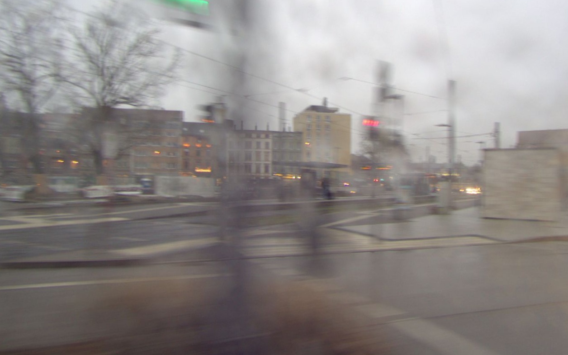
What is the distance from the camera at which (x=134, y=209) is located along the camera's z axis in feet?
65.7

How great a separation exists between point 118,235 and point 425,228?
29.6 ft

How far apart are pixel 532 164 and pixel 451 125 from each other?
7541 millimetres

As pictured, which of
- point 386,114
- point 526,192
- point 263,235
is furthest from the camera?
point 526,192

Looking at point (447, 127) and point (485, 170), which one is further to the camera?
point (447, 127)

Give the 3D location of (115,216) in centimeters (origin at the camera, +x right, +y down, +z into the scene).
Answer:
(-674, 150, 1773)

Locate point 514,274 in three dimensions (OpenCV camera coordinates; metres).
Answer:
(9.42, 3.82, 18.37)

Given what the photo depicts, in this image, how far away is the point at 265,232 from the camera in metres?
2.97

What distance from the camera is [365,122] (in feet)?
37.3

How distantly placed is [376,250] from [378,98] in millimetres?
3751

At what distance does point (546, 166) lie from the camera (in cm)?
1798

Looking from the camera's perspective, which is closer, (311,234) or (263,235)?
(263,235)

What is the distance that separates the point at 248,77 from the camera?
2.95 meters

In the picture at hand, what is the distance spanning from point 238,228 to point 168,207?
61.9 feet

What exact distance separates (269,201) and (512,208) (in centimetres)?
1841

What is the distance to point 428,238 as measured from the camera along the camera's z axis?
473 inches

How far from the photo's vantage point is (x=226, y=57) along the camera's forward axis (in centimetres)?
289

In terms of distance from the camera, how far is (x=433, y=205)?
20815 millimetres

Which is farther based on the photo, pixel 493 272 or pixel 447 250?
pixel 493 272

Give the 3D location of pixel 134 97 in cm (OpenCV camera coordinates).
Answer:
(-1588, -818, 4723)

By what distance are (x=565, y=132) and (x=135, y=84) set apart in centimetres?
4663

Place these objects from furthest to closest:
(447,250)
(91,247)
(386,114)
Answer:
(386,114)
(447,250)
(91,247)

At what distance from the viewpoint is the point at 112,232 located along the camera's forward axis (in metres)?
12.9
